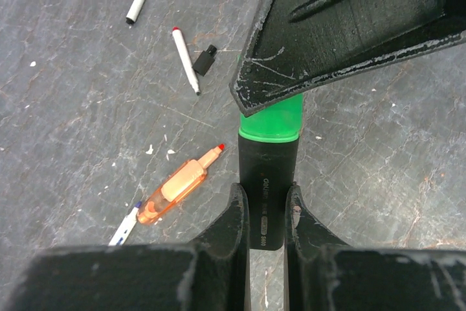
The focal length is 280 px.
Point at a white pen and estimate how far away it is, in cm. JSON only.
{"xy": [177, 32], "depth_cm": 31.2}
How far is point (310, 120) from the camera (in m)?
0.285
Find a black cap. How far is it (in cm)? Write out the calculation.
Location: (205, 61)
Endpoints: (197, 72), (215, 46)
Size in pixels = √((215 − 197)² + (72 − 46)²) = 32 px
True size ≈ 3.5 cm
Distance = focal length × true size ÷ size in pixels = 280 × 3.5 ÷ 32 = 30.6 cm
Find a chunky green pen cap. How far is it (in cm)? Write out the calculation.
Location: (274, 126)
Endpoints: (243, 136), (301, 115)
Size in pixels = √((301 − 243)² + (136 − 115)²) = 62 px
True size ≈ 2.6 cm
Distance = focal length × true size ÷ size in pixels = 280 × 2.6 ÷ 62 = 11.7 cm
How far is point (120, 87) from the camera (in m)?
0.324
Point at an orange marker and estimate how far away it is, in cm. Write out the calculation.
Location: (188, 177)
Endpoints: (140, 222), (223, 144)
Size in pixels = √((223 − 140)² + (222 − 144)²) = 114 px
True size ≈ 11.8 cm
Distance = focal length × true size ÷ size in pixels = 280 × 11.8 ÷ 114 = 29.0 cm
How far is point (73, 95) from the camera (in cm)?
33.3
